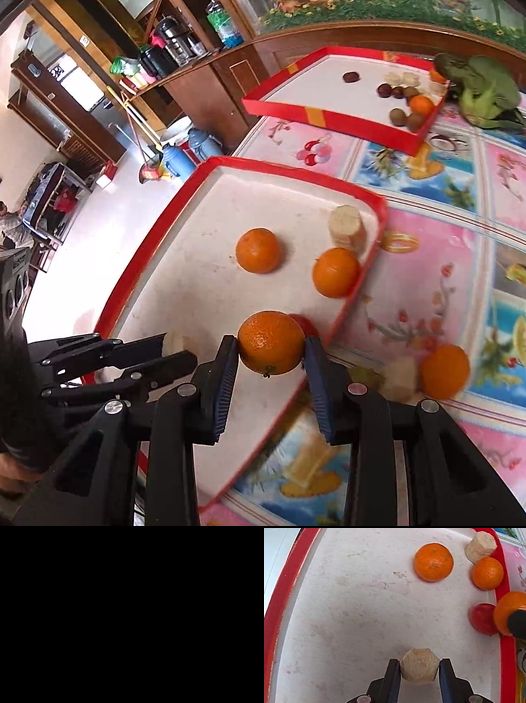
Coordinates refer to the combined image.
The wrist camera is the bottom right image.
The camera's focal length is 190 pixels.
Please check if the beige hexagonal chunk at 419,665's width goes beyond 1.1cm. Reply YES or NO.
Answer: YES
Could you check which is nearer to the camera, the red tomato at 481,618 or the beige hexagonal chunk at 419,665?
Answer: beige hexagonal chunk
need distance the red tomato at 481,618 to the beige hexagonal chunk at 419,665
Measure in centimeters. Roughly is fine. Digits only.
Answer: 8
